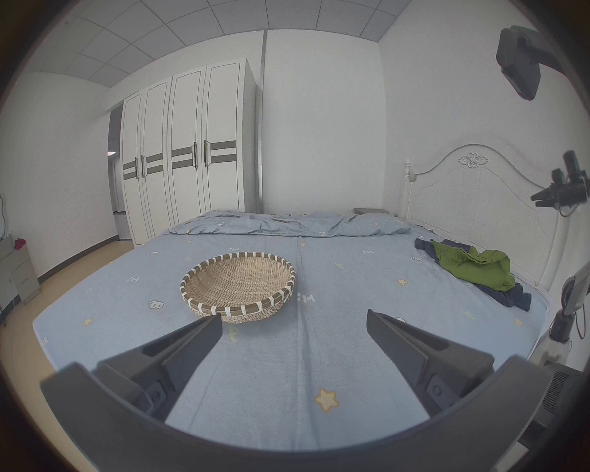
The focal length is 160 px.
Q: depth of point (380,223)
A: approximately 96cm
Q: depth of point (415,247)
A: approximately 72cm
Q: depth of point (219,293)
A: approximately 39cm
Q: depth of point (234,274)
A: approximately 47cm
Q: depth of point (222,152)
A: approximately 122cm
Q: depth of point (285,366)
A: approximately 23cm
